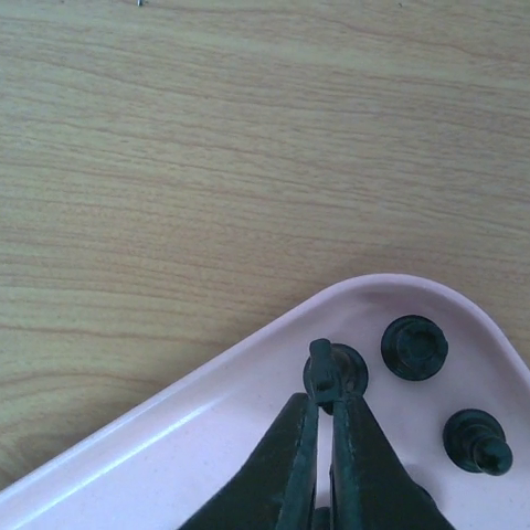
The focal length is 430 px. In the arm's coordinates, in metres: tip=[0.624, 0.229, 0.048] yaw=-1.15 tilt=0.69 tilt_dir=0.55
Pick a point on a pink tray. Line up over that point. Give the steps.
Pink tray: pixel (142, 474)
Where the gripper would land: (340, 406)
Gap right in the picture ≈ -0.056 m
Gap up in the picture ≈ -0.019 m
Picture right, in the arm's axes = (cos(yaw), sin(yaw)) = (cos(-1.15), sin(-1.15)) = (0.408, -0.913)
Picture up, in the arm's axes = (-sin(yaw), cos(yaw)) = (0.913, 0.408)
Move = gap right × picture right + gap up × picture up = -0.056 × (0.408, -0.913) + (-0.019) × (0.913, 0.408) = (-0.040, 0.043) m
Target = tip + move = (0.624, 0.229) + (-0.040, 0.043) = (0.584, 0.272) m
Distance to move = √((-0.040)² + 0.043²) = 0.059 m
Lined up before moving (within 0.02 m)? 0.059 ≥ 0.02, so no
